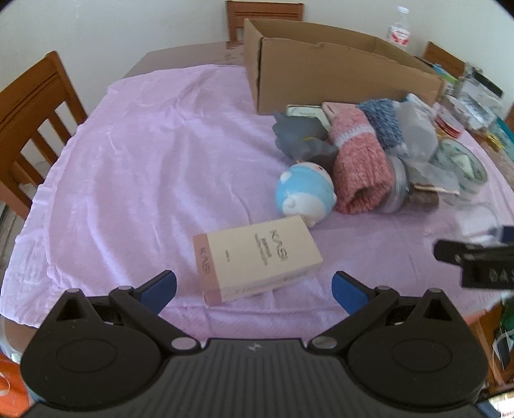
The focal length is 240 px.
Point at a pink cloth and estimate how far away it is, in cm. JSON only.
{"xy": [363, 177], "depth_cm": 16.5}
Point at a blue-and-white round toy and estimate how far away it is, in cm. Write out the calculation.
Pixel: (304, 192)
Edges: (279, 179), (333, 206)
Size in the image = √((333 - 279)² + (206 - 179)²) = 60 px
Actual size ≈ 4.3 cm
Depth = focal length × actual size / size in the image = 240 × 4.3 / 60 = 17.2 cm
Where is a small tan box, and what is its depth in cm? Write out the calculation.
Pixel: (250, 260)
Edges: (198, 271), (315, 245)
Size in the image = √((315 - 198)² + (271 - 245)²) = 120 px
Actual size ≈ 7.5 cm
Depth = focal length × actual size / size in the image = 240 × 7.5 / 120 = 15.0 cm
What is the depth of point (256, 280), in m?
0.134
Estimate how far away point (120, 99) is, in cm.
32.9
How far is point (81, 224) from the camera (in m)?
0.177
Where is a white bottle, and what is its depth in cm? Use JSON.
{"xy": [398, 34], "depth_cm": 40.7}
